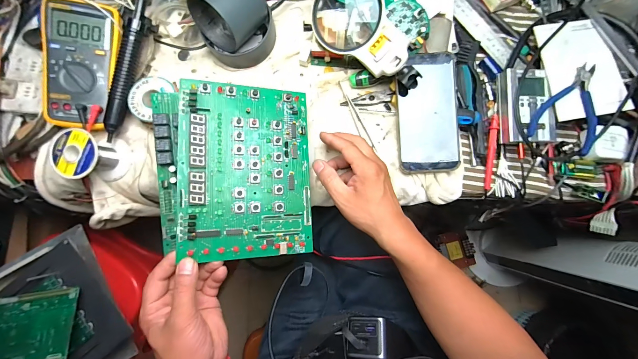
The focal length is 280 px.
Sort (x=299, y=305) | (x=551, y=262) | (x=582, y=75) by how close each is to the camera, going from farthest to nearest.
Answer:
(x=551, y=262)
(x=299, y=305)
(x=582, y=75)

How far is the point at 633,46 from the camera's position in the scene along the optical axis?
381 millimetres

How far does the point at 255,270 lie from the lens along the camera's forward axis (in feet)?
3.420

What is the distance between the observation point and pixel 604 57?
0.388 m

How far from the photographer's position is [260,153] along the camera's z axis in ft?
1.183

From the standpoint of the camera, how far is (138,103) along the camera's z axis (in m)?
0.402

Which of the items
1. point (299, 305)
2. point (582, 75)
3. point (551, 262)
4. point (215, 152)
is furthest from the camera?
point (551, 262)

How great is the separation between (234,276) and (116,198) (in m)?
0.684

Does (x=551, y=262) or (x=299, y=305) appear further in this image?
(x=551, y=262)

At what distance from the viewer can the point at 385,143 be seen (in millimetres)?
411

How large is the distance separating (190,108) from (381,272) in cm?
35.4

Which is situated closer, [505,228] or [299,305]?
[299,305]

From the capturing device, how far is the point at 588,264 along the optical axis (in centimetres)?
62.9

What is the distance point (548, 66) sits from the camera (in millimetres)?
392

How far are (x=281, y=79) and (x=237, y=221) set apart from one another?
0.232 meters

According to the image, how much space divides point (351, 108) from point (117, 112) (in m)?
0.337

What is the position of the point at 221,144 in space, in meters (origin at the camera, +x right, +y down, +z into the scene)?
(-0.120, -0.043, 0.344)

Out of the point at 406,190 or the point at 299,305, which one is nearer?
the point at 406,190

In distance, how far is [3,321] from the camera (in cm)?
48.8

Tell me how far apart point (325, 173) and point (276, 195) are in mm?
68

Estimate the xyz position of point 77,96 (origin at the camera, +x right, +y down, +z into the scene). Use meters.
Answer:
(-0.338, -0.117, 0.392)

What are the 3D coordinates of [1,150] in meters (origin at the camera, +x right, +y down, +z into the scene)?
(-0.479, -0.044, 0.423)

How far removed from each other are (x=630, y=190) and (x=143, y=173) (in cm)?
69.3
